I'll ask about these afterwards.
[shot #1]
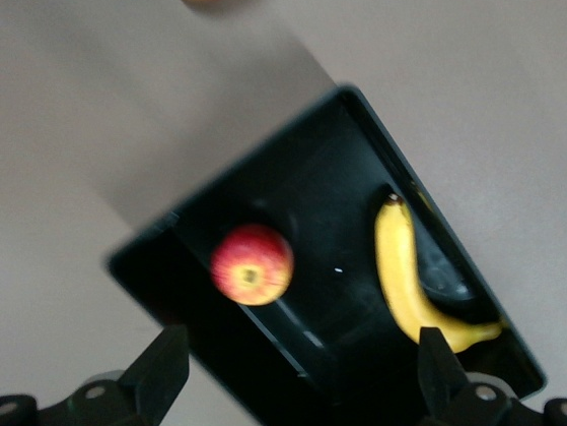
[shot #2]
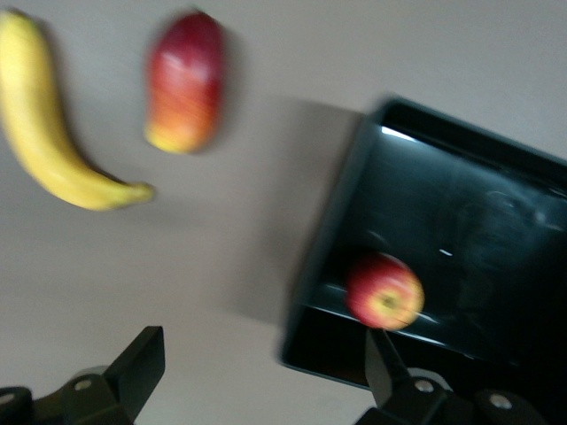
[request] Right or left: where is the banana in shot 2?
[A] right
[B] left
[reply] B
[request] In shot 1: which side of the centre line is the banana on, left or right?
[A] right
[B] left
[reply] A
